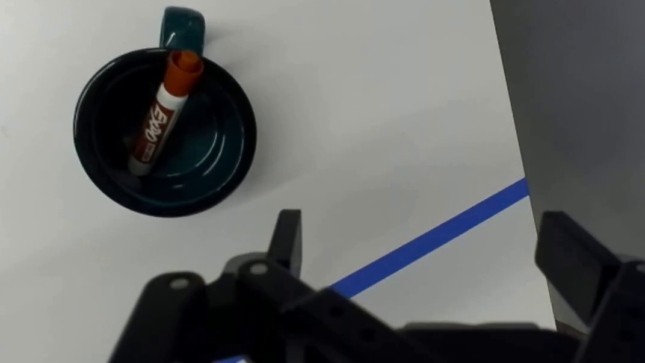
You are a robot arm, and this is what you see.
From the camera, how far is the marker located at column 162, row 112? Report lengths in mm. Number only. 274
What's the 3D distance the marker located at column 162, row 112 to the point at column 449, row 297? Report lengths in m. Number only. 0.375
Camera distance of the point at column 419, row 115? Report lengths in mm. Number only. 441
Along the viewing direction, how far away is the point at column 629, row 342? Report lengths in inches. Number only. 3.2
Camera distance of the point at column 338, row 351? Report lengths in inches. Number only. 3.2
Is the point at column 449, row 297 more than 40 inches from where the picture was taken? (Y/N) N
